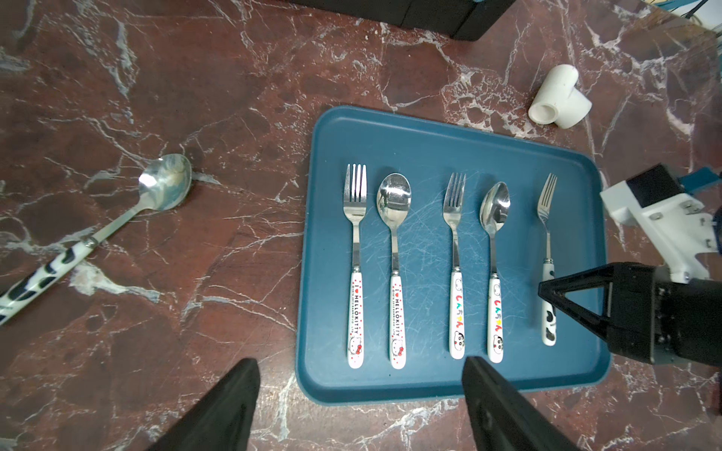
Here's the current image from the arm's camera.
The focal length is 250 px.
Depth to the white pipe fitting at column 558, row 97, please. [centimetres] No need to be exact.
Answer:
31
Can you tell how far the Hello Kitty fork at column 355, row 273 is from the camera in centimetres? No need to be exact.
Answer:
24
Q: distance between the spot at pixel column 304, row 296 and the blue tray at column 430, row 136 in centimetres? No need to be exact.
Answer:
21
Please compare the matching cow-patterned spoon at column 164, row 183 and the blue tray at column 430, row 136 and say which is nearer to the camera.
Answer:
matching cow-patterned spoon
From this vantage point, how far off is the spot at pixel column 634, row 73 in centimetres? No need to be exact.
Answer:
40
